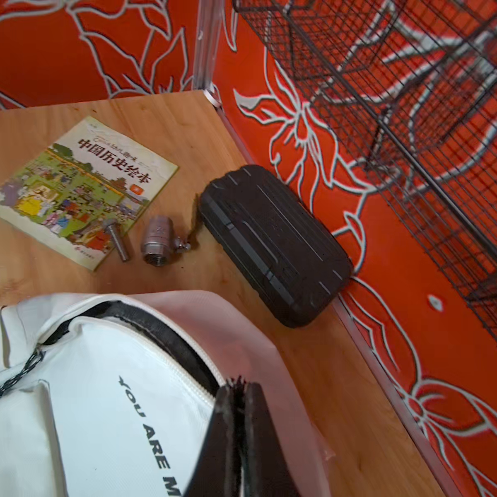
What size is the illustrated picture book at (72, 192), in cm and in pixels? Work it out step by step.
Real size ≈ 22.8 cm
Opposite edges: (35, 238), (120, 133)
Apparent size = √((120 - 35)² + (238 - 133)²) = 135 px
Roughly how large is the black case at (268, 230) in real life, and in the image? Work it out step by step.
Real size ≈ 24.1 cm
Opposite edges: (225, 175), (326, 305)
Apparent size = √((326 - 225)² + (305 - 175)²) = 165 px
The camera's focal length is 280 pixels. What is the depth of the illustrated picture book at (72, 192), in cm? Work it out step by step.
Distance = focal length × real size / apparent size = 280 × 22.8 / 135 = 47.3 cm
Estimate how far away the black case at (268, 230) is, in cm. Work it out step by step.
Distance = focal length × real size / apparent size = 280 × 24.1 / 165 = 40.9 cm
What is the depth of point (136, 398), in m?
0.176
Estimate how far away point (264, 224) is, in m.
0.424
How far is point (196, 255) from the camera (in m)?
0.449
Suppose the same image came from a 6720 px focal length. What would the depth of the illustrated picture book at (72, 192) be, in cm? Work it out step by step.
Distance = focal length × real size / apparent size = 6720 × 22.8 / 135 = 1134.9 cm
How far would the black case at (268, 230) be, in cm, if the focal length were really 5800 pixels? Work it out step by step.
Distance = focal length × real size / apparent size = 5800 × 24.1 / 165 = 847.2 cm
